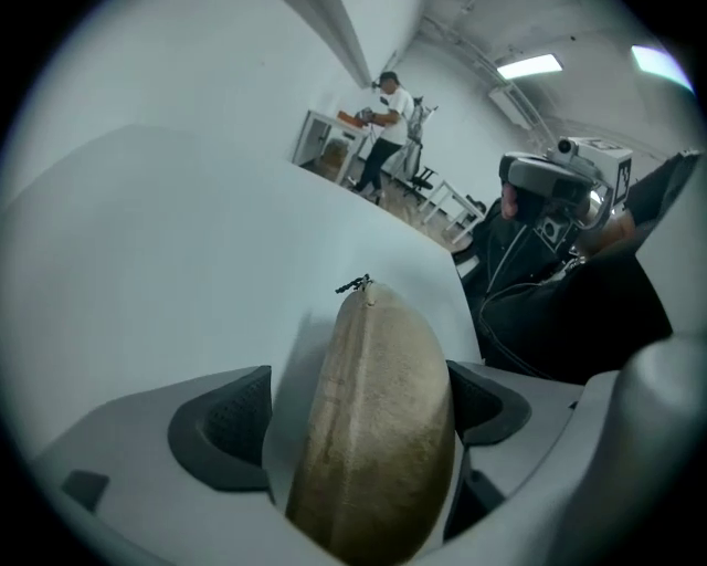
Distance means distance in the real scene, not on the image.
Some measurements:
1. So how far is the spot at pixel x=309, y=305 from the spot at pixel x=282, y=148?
176.1 cm.
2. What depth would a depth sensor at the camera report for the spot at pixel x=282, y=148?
119.9 cm.
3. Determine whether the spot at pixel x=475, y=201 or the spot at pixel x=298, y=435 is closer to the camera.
The spot at pixel x=298, y=435.
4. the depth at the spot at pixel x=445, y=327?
22.1 cm.
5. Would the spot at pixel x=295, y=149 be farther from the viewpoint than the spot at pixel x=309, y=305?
Yes.
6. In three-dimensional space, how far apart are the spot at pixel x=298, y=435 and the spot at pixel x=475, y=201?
451.7 cm.
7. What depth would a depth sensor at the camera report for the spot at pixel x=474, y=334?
24.6 cm.
